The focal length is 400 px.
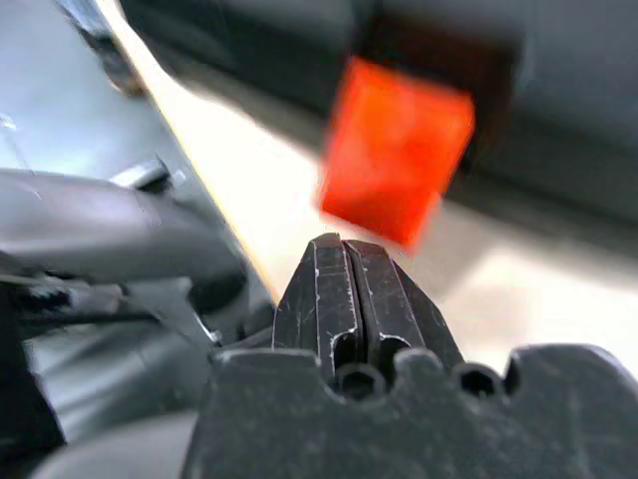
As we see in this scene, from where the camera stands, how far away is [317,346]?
2.43 inches

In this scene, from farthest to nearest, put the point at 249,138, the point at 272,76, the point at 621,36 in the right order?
1. the point at 249,138
2. the point at 272,76
3. the point at 621,36

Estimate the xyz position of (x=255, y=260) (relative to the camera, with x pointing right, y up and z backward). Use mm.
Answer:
(-21, -8, -136)

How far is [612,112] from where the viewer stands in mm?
87

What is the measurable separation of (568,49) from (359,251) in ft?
0.208

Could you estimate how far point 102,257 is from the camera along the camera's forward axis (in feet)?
1.179

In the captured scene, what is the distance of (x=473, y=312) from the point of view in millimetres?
128

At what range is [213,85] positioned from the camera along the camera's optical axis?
0.479 feet

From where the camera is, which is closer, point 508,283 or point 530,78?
point 530,78

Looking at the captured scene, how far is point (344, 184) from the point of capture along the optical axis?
0.091 metres

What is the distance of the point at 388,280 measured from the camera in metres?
0.078

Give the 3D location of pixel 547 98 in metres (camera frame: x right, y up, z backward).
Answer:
(0.053, 0.032, -0.090)

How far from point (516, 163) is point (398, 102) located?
0.036m

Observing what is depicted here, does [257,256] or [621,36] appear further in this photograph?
[257,256]

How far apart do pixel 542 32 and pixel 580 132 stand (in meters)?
0.024

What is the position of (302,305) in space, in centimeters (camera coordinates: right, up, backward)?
(-0.2, -1.2, -7.1)

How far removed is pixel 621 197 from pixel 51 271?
37.4 centimetres

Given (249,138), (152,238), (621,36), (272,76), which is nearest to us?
(621,36)

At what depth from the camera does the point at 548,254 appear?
13.3 cm

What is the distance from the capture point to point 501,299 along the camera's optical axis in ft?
0.421

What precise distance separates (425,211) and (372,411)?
5.3 cm
